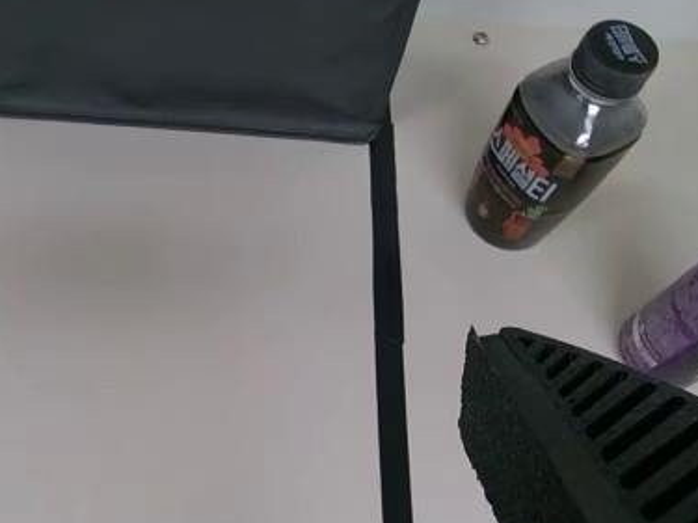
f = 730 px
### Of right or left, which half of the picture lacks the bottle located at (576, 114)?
left

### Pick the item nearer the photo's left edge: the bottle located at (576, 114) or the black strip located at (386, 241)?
the black strip

